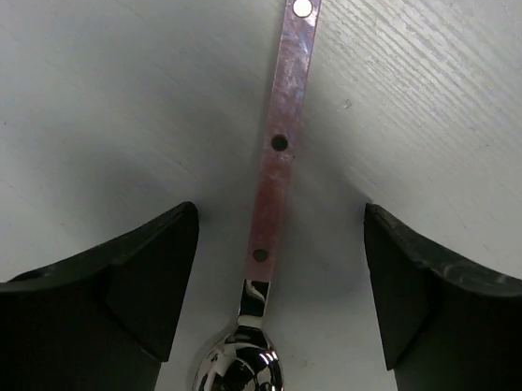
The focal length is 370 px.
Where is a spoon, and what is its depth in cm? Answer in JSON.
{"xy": [241, 363], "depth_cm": 15.5}
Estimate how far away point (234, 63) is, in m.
0.132
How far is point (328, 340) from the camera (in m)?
0.170
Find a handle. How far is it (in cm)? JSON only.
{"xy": [302, 7], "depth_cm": 12.3}
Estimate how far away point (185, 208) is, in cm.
13.8
